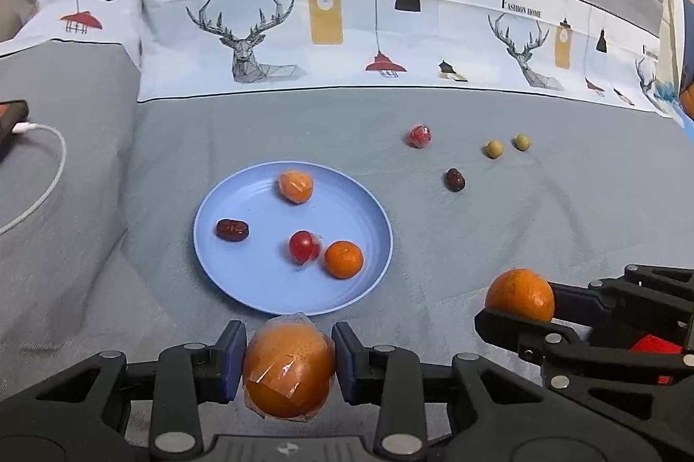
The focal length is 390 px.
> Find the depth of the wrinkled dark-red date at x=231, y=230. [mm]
roughly 377 mm
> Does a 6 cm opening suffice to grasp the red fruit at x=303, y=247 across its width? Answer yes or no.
yes
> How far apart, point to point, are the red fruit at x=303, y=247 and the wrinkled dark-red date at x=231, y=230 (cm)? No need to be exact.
roughly 7 cm
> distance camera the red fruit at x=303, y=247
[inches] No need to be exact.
roughly 14 in
